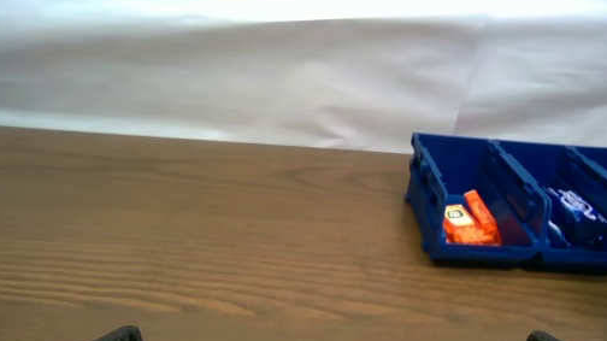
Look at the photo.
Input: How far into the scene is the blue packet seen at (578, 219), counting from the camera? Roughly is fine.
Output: 16 inches
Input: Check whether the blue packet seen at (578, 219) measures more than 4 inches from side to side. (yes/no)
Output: no
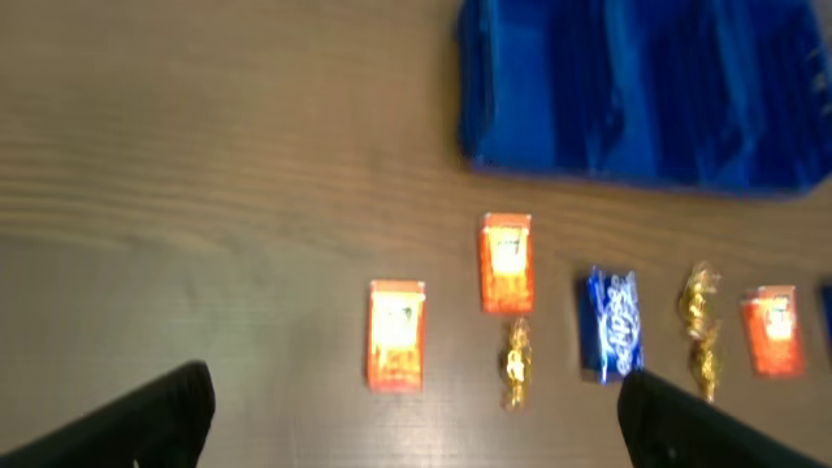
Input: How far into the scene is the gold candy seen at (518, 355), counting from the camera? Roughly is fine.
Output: 12 inches
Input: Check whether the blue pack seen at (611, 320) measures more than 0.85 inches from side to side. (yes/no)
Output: yes
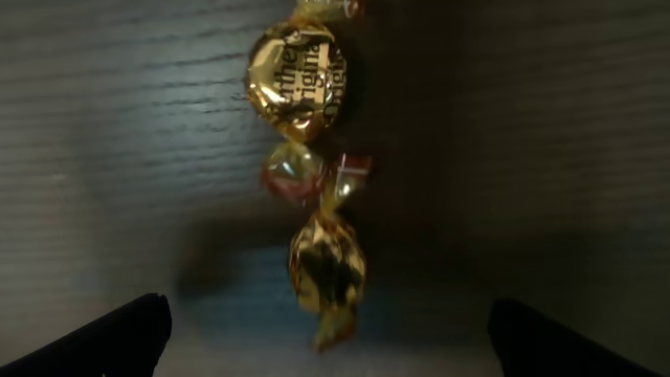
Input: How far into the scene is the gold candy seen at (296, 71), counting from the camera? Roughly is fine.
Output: 3 inches
